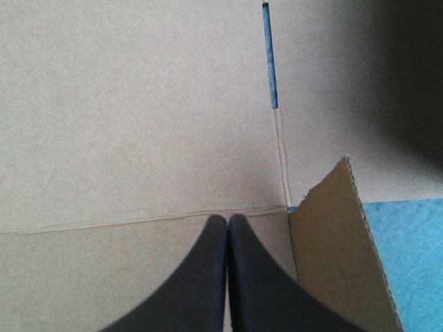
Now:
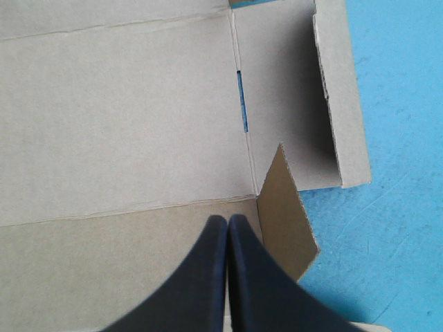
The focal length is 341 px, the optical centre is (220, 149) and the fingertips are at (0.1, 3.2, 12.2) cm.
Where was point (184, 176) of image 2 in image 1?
[178, 174]
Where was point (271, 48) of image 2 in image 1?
out of view
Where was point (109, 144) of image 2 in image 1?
[65, 125]
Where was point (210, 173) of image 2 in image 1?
[217, 171]
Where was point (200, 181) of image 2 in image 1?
[202, 183]
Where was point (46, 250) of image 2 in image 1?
out of view
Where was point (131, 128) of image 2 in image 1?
[96, 101]
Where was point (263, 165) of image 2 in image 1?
[301, 162]
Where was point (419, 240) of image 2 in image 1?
out of view
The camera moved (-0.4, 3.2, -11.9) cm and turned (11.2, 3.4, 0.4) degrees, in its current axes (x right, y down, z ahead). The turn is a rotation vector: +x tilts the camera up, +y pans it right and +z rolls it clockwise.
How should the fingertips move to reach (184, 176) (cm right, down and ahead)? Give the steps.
Same point in image 1: (178, 174)
Lens distortion: small
Without the rotation = (178, 174) rotated by (-11.2, -3.4, -0.4) degrees = (156, 244)
Shift in y = 244 - 176 = 68 px
Pixels from centre = 244 - 149 = 95 px
Depth = (focal length · move down - pixels from centre · move ahead) / shift = (341 · 3.2 - 95 · (-11.9)) / 68 = (1091.2 - (-1130.5)) / 68 = 2221.7 / 68 = 32.7 cm
Right of the camera = (x - centre x) · depth / focal length = (184 - 220) · 32.7 / 341 = -3.5 cm
Down from the camera = (y - centre y) · depth / focal length = (176 - 149) · 32.7 / 341 = 2.6 cm
From the fingertips = (right, down, depth) - fingertips = (-3.5, 2.6, 32.7) - (0.1, 3.2, 12.2) = (-3.6, -0.6, 20.5) cm
If I closed now, would that point be between the fingertips? no
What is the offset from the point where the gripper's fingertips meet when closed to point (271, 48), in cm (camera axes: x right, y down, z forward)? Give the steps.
Same point in image 1: out of view, so can't triangulate
Depth ≈ 33.4 cm
Right of the camera = (x - centre x) · depth / focal length = (271 - 220) · 33.4 / 341 = 5.0 cm
Down from the camera = (y - centre y) · depth / focal length = (48 - 149) · 33.4 / 341 = -9.9 cm
From the fingertips = (right, down, depth) - fingertips = (5.0, -9.9, 33.4) - (0.1, 3.2, 12.2) = (4.9, -13.1, 21.2) cm
If I closed now, would that point be between the fingertips? no
